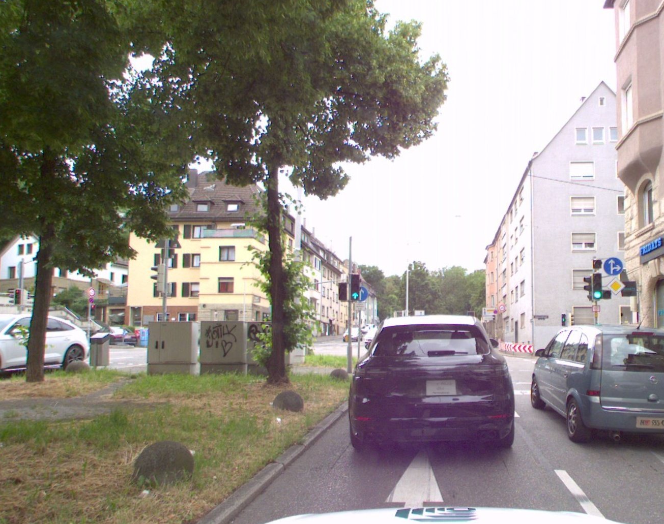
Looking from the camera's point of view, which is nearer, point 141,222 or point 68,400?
point 68,400

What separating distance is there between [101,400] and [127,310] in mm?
48718

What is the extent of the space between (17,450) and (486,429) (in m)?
4.59

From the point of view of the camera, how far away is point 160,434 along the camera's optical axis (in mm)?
5968

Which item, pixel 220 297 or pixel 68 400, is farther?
pixel 220 297

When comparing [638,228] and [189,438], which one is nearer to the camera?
[189,438]

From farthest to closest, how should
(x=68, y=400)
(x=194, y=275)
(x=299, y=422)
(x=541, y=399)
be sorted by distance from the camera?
(x=194, y=275), (x=68, y=400), (x=541, y=399), (x=299, y=422)

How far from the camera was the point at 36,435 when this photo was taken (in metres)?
5.71

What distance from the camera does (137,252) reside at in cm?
1026

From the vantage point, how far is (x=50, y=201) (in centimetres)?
1102

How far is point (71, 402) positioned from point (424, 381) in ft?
22.1

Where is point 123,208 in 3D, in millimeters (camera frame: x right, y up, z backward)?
(-3990, 981, -11073)

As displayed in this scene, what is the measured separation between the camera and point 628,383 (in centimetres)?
538

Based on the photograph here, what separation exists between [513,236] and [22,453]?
148 ft

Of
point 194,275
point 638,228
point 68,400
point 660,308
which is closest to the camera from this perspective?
point 68,400

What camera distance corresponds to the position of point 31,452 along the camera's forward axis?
5.13 metres

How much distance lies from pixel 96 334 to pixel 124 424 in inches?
344

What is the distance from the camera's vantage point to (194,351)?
13.5m

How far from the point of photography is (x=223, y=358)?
13.2 metres

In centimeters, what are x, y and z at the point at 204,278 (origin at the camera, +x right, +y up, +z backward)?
(-1153, -181, -5066)

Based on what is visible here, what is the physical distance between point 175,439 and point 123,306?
55.7 meters

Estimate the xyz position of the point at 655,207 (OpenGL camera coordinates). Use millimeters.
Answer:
(10099, 1767, -14068)

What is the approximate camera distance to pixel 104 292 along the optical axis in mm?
72245
